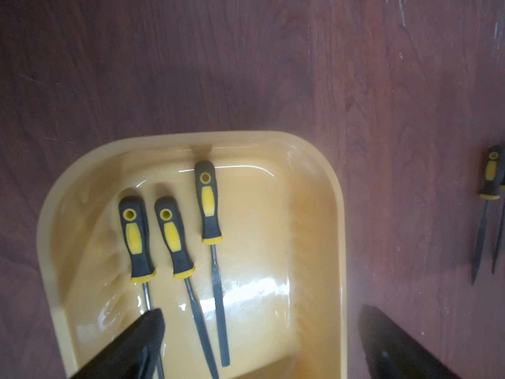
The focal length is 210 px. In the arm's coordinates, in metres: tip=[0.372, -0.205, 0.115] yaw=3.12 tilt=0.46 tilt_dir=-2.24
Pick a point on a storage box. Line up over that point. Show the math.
Storage box: at (339, 229)
Spot straight below the gripper: (231, 243)
Gap right in the picture ≈ 0.062 m
Gap up in the picture ≈ 0.024 m
Picture right, in the arm's axes = (cos(yaw), sin(yaw)) = (cos(3.12), sin(3.12)) = (-1.000, 0.022)
Picture up, in the arm's axes = (-sin(yaw), cos(yaw)) = (-0.022, -1.000)
Move = gap right × picture right + gap up × picture up = 0.062 × (-1.000, 0.022) + 0.024 × (-0.022, -1.000) = (-0.063, -0.023) m
New position = tip + move = (0.372, -0.205) + (-0.063, -0.023) = (0.309, -0.228) m
Distance to move = √((-0.063)² + (-0.023)²) = 0.067 m
Lined up before the move (within 0.02 m)? 0.067 ≥ 0.02, so no
